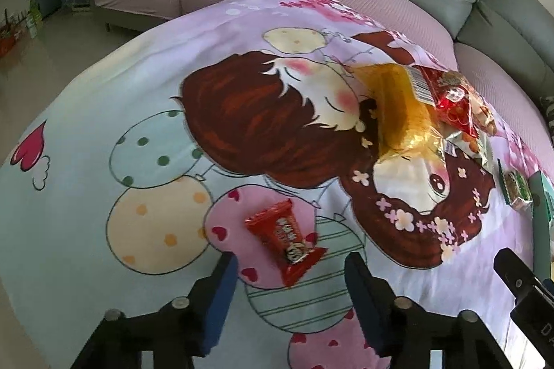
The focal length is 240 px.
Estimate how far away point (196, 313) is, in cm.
7.2
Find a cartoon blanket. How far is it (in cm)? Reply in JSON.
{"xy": [236, 108], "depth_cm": 16.0}
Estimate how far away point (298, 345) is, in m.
0.11
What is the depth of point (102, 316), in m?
0.09
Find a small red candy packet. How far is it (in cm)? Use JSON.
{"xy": [275, 226], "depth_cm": 13.2}
